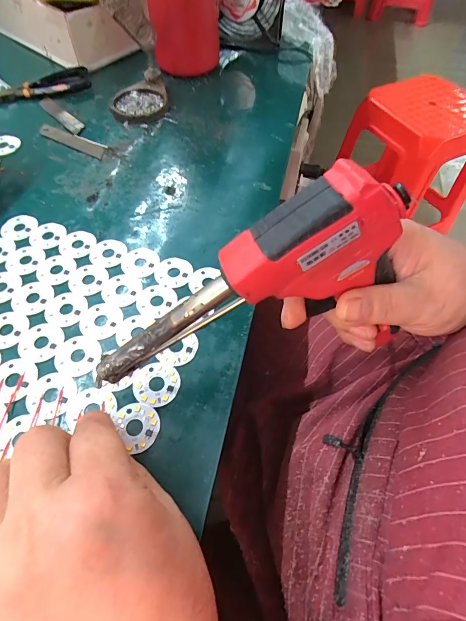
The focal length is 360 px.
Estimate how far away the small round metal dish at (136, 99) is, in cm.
43.2
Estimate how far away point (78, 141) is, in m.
0.398
